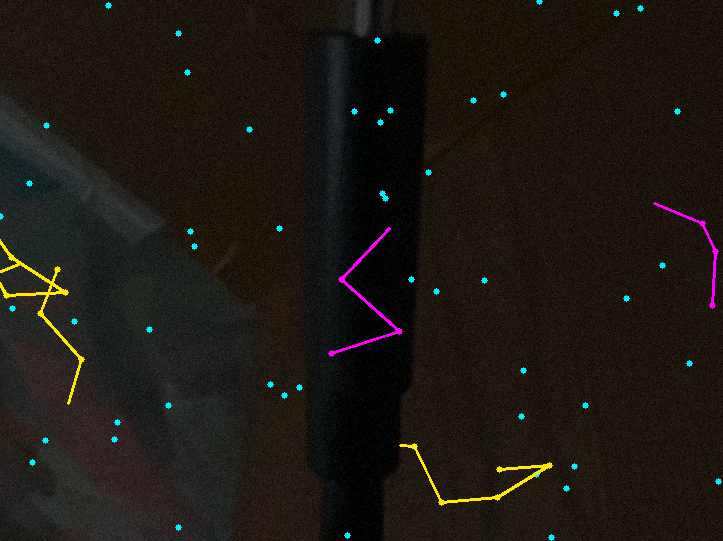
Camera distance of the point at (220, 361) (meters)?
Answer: 1.011 meters
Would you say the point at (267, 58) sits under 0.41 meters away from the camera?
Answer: no
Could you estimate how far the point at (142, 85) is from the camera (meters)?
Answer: 0.837 meters
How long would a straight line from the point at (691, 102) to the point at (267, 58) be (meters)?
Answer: 0.317 meters
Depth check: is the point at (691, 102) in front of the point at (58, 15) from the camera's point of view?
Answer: yes
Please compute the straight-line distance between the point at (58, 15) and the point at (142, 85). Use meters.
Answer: 0.081 meters
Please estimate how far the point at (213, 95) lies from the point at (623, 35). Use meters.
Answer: 0.305 meters
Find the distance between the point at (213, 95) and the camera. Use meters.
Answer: 0.839 meters
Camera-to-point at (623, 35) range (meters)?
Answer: 0.768 meters
